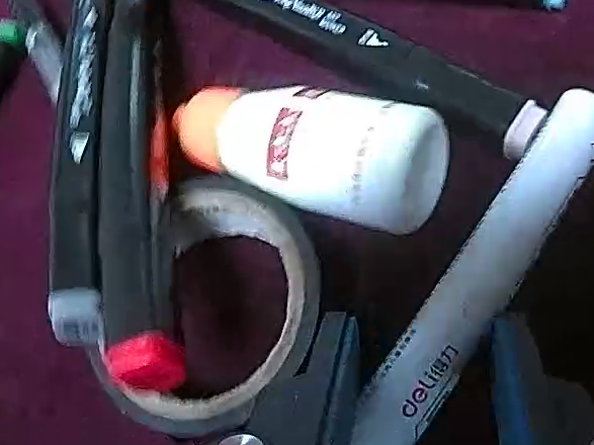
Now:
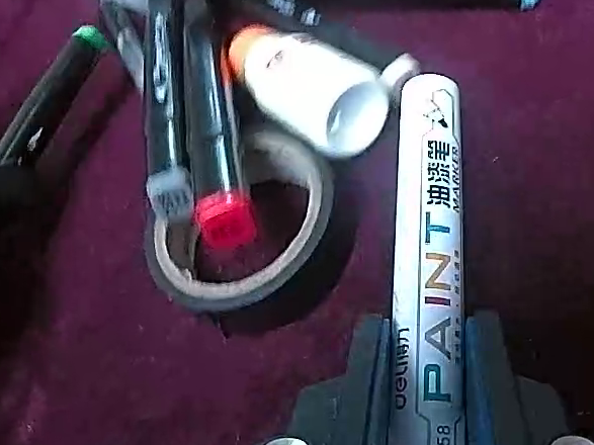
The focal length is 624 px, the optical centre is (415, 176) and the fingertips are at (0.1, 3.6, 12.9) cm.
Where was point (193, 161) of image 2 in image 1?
[109, 270]
